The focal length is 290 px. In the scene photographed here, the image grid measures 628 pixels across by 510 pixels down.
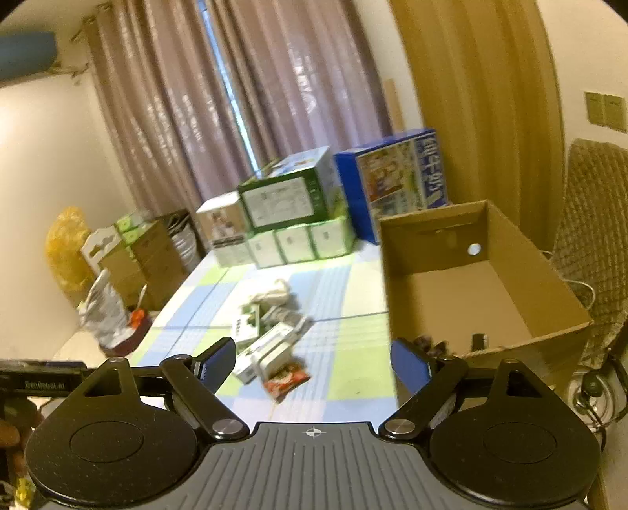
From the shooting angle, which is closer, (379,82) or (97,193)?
(379,82)

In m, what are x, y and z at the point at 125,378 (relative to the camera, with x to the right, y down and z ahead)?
(-0.053, 0.031, 0.068)

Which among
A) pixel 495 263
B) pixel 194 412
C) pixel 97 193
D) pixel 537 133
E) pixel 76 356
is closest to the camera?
pixel 194 412

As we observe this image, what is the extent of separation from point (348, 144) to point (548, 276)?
57.25 inches

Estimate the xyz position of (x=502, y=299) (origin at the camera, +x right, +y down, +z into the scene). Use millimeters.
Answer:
(317, 48, 419)

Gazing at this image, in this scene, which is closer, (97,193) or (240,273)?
(240,273)

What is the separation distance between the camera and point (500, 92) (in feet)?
1.957

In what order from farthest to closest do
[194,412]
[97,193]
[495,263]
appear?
[97,193] > [495,263] > [194,412]

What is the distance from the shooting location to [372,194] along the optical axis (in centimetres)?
63.8

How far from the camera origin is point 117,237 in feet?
4.913

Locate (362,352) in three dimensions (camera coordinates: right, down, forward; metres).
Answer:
(0.075, 0.124, 0.433)

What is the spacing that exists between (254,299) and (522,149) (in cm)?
86.8

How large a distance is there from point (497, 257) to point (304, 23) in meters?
1.520

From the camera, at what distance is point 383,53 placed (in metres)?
0.934

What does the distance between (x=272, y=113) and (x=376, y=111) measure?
568 mm

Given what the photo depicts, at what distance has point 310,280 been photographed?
25.47 inches

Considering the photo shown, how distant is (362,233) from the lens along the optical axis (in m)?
0.717

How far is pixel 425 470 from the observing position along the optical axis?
0.043 metres

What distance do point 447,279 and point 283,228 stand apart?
1.266 feet

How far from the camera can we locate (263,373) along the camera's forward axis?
1.332 ft

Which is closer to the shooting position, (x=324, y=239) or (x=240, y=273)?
(x=324, y=239)

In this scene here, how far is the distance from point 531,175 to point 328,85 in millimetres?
1130

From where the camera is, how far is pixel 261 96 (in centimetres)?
141.3
